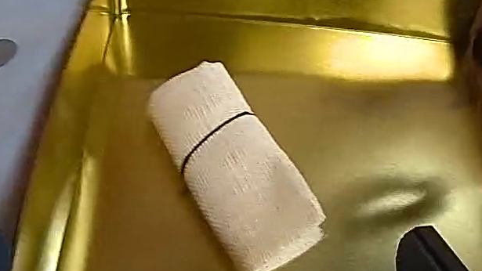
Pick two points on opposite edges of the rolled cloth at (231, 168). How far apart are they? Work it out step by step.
Real size ~ 4.5 cm
Edge pixels: (190, 194), (276, 142)
Size in pixels = sqrt((276 - 190)**2 + (194 - 142)**2) = 100 px
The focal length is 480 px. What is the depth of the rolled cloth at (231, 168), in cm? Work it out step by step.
Distance from the camera = focal length * real size / size in pixels = 480 * 4.5 / 100 = 21.6 cm
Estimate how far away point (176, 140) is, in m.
0.223
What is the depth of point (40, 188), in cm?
18.2
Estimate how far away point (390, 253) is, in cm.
21.5
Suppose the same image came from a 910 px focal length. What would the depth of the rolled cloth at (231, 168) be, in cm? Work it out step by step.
Distance from the camera = focal length * real size / size in pixels = 910 * 4.5 / 100 = 41.0 cm
